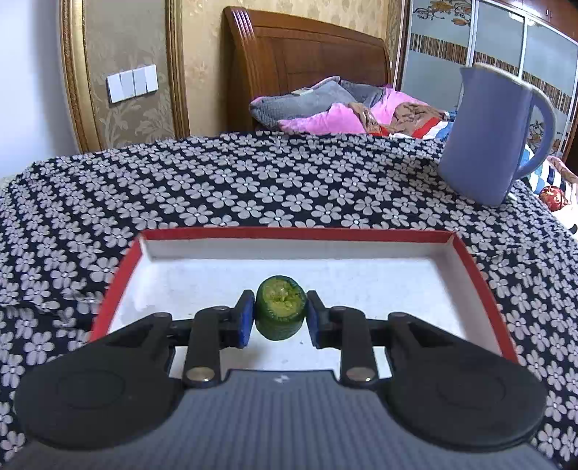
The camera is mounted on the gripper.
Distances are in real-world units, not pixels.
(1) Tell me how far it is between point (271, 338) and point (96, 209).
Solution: 31.6 centimetres
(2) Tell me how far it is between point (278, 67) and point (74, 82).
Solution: 83.8 centimetres
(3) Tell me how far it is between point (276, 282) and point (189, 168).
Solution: 31.1 centimetres
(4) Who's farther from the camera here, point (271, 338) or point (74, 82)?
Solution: point (74, 82)
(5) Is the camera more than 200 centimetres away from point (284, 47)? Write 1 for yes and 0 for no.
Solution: 0
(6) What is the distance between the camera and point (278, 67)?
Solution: 103.4 centimetres
